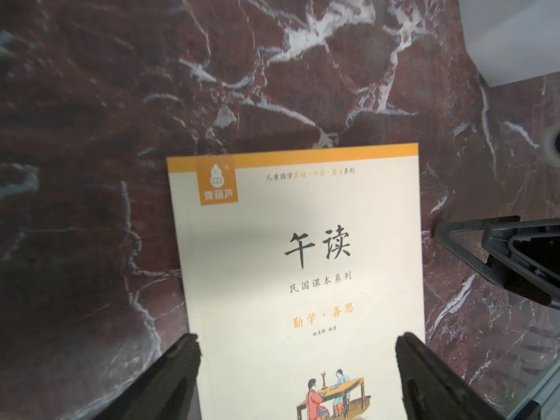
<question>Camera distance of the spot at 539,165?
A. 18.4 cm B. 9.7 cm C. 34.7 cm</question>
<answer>C</answer>
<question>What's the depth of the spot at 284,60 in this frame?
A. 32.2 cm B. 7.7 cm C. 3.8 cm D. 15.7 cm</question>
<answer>D</answer>
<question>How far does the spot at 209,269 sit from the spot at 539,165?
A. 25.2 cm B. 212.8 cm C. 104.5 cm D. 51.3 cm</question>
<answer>D</answer>
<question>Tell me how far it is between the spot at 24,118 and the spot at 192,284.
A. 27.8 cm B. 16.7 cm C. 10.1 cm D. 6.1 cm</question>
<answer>C</answer>
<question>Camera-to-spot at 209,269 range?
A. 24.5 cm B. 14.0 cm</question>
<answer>B</answer>
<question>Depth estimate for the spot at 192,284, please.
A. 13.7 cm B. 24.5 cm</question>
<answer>A</answer>
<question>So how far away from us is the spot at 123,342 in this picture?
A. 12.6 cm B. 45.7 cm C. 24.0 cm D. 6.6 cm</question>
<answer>A</answer>
